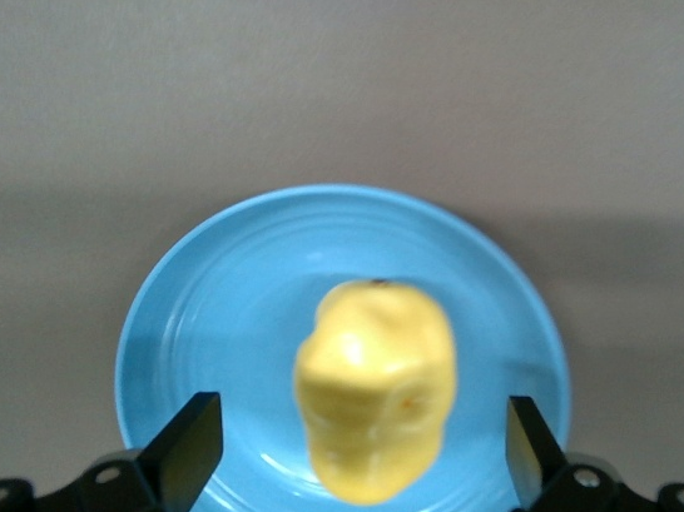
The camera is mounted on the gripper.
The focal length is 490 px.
How far ahead of the fingertips, along the approach axis, is the plate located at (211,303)? Answer in a sentence.
Measured along the approach axis, the fingertips are short of the plate by 5.9 centimetres.
Would you need to slide right to line up with the plate?
Nope
side-to-side offset of the potato from fingertips
Answer in a sentence.
The lateral offset of the potato from the gripper fingertips is 0.2 centimetres to the right.
